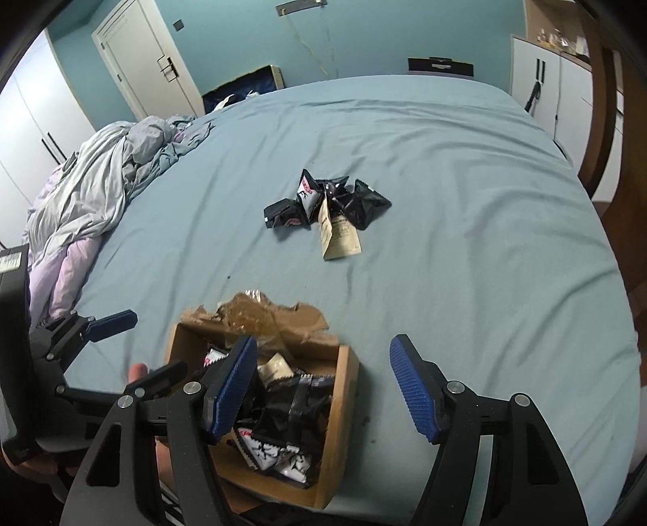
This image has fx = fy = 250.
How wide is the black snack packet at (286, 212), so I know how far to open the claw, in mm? 54
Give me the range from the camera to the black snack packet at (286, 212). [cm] 32.4
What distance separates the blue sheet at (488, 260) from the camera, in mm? 246
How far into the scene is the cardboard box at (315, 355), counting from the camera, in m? 0.212
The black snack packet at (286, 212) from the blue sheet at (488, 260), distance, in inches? 10.4
